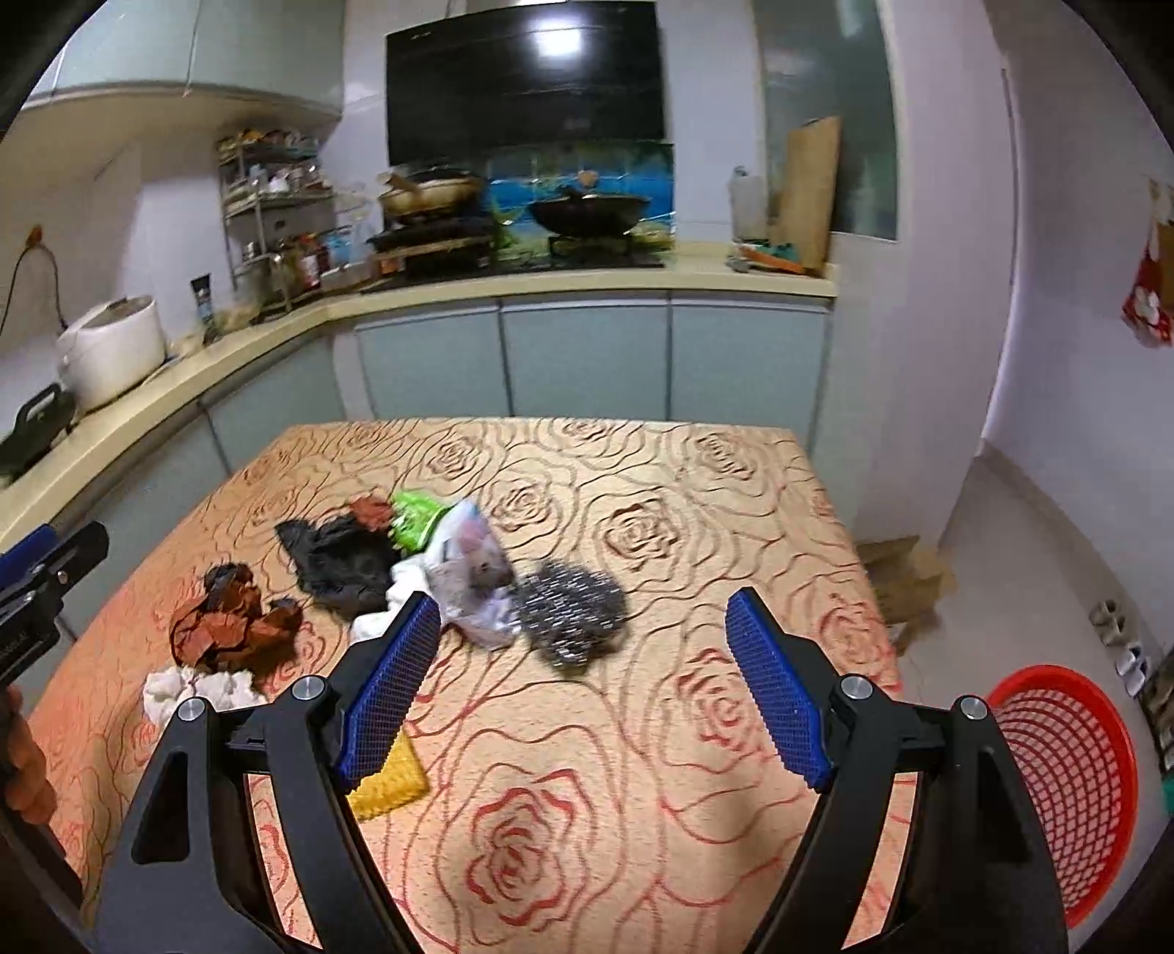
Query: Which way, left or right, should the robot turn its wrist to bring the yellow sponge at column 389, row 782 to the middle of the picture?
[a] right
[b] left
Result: [b]
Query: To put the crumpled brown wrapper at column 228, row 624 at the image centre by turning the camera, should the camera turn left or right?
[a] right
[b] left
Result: [b]
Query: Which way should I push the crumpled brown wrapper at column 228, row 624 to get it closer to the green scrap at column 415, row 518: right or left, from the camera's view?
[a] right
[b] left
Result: [a]
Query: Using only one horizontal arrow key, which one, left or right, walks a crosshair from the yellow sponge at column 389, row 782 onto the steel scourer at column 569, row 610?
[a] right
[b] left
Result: [a]
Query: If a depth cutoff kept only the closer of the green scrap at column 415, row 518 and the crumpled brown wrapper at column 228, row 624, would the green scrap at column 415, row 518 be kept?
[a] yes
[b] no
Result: [b]
